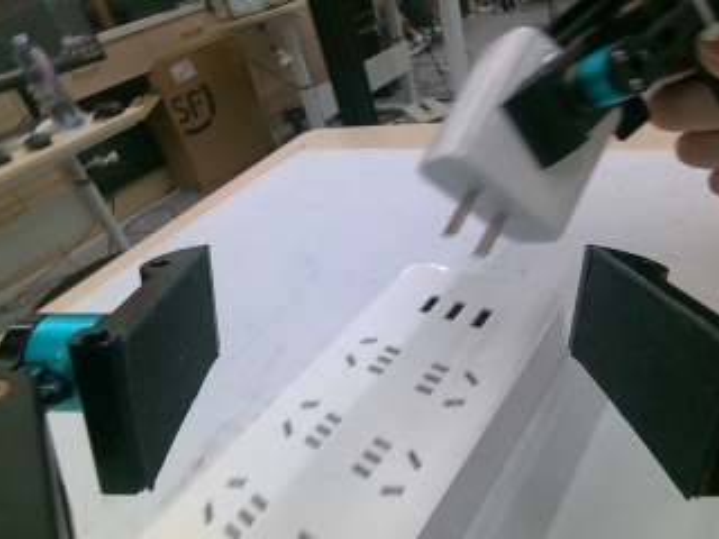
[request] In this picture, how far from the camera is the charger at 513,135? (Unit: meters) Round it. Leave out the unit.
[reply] 0.14
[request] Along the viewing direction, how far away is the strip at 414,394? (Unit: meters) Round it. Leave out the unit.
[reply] 0.20
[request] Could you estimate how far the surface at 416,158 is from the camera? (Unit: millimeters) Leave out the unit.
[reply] 474
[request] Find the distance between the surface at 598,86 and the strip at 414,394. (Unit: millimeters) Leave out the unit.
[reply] 127
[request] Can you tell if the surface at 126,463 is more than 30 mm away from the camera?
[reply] yes
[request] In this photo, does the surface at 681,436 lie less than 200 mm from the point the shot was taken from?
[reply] yes
